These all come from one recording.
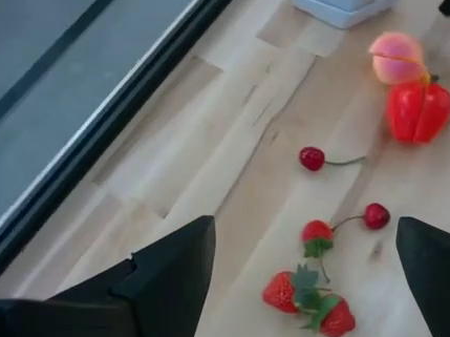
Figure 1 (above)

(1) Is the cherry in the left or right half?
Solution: Right
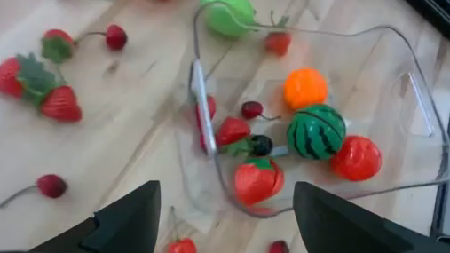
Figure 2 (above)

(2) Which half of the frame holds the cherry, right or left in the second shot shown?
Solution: Left
